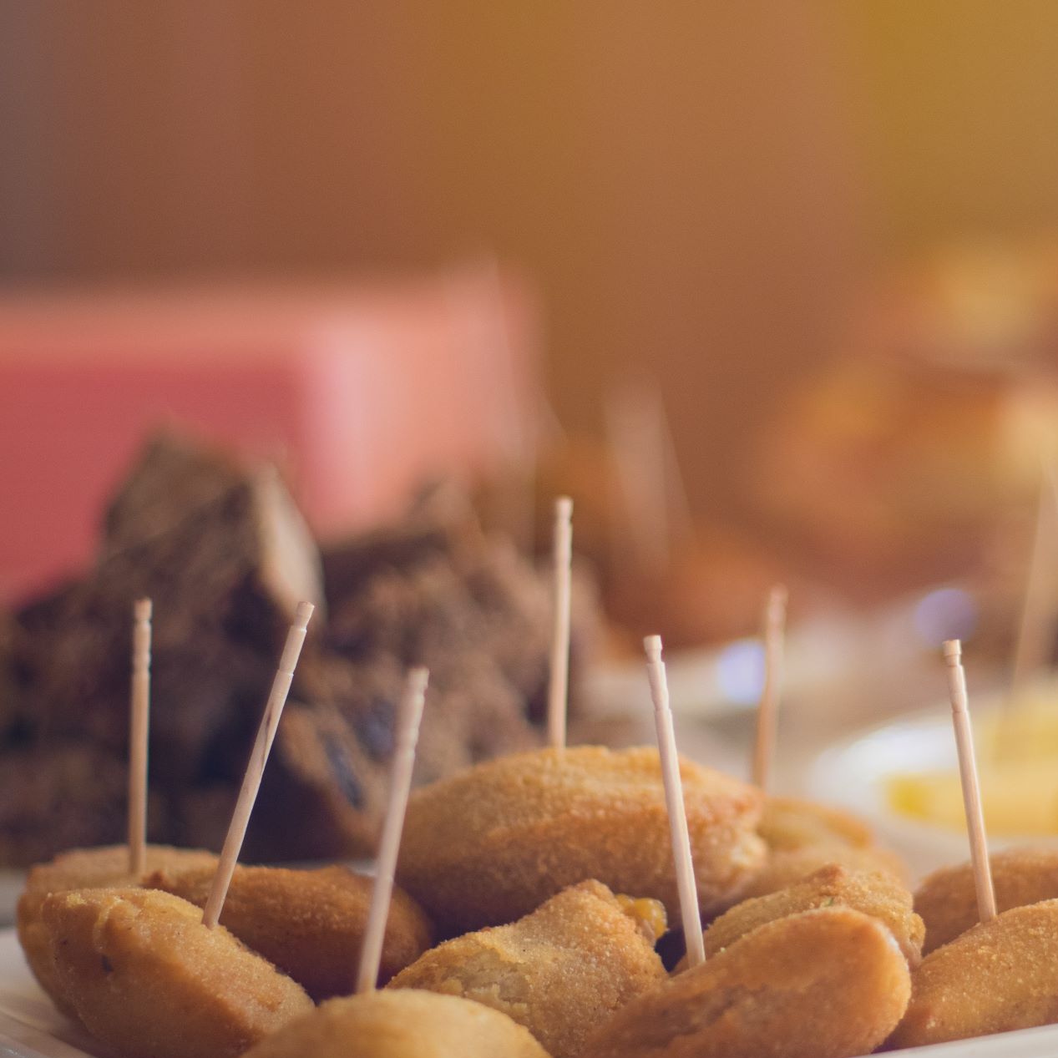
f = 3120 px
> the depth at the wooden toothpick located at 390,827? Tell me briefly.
About 51.5 centimetres from the camera.
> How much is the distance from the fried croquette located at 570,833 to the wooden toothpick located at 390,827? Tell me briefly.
About 6.4 centimetres apart.
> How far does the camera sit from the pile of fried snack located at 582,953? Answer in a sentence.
I'd estimate 54.2 centimetres.
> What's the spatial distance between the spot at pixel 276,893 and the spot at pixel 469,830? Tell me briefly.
Roughly 3.7 centimetres in a straight line.
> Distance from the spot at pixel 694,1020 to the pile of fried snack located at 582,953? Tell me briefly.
3.9 centimetres
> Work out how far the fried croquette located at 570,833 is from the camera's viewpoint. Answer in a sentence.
It's 57.5 centimetres away.
